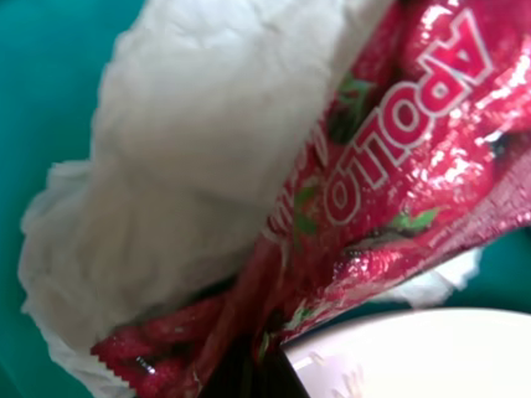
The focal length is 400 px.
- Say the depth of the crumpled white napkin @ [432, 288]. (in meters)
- 0.118 m
